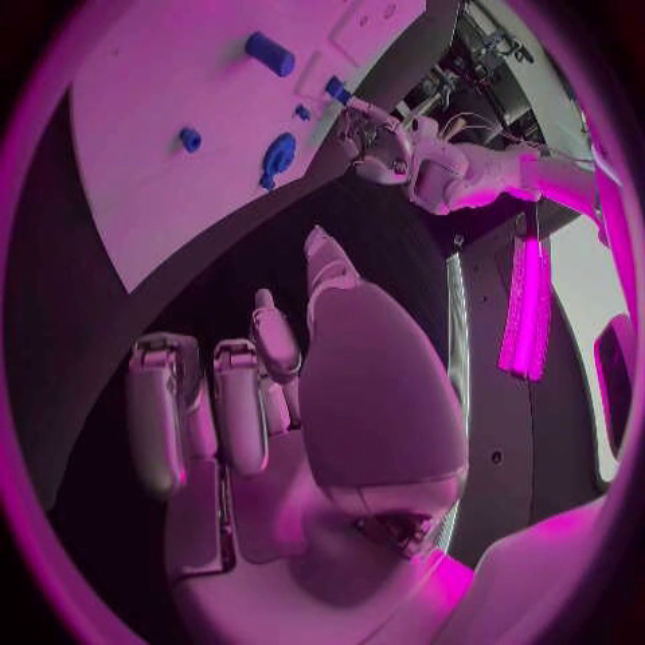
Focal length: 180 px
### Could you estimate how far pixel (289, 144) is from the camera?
0.211 meters

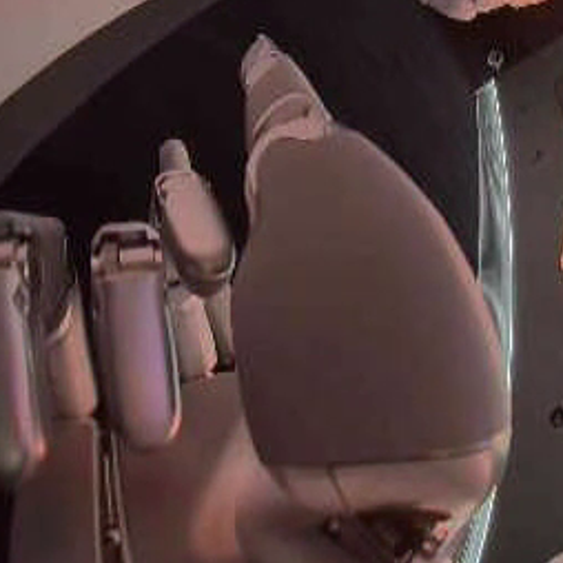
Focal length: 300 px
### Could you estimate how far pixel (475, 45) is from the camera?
1.971 meters

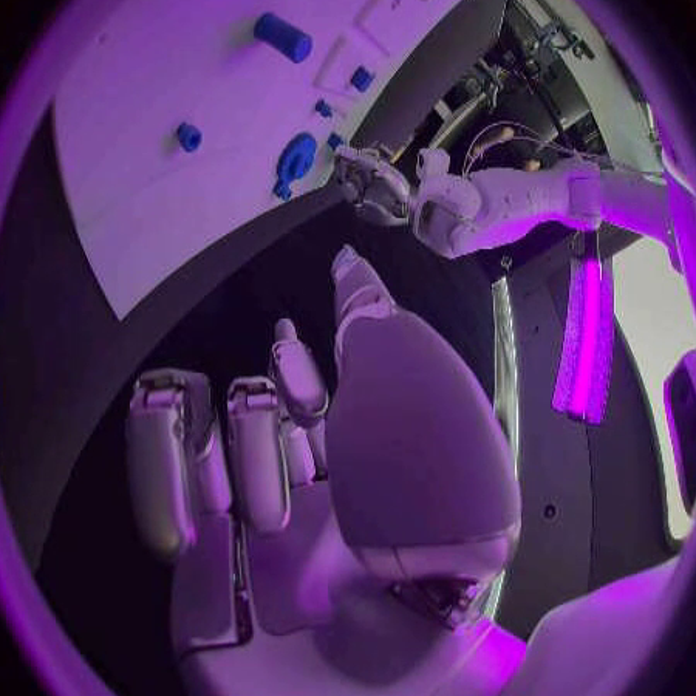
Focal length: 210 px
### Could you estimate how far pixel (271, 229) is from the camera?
0.352 meters

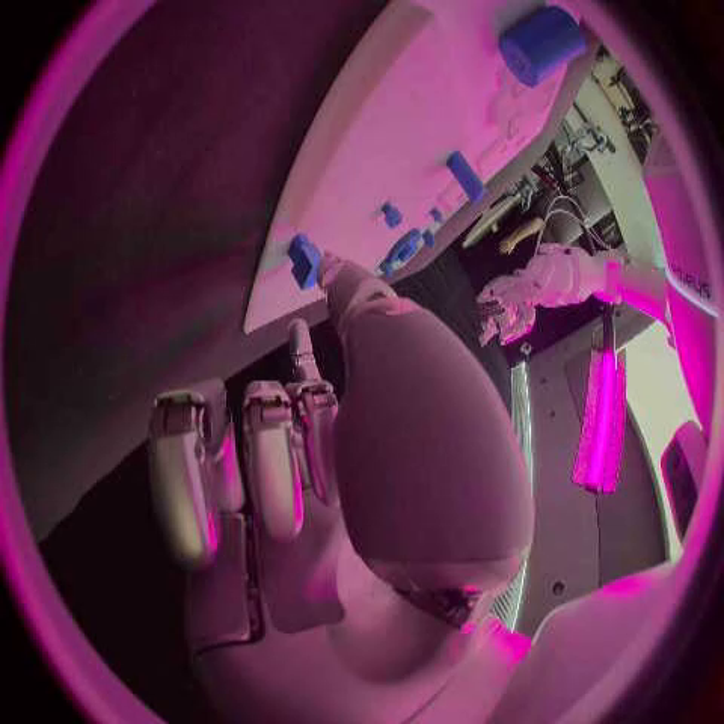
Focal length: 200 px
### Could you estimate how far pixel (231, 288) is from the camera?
0.126 meters

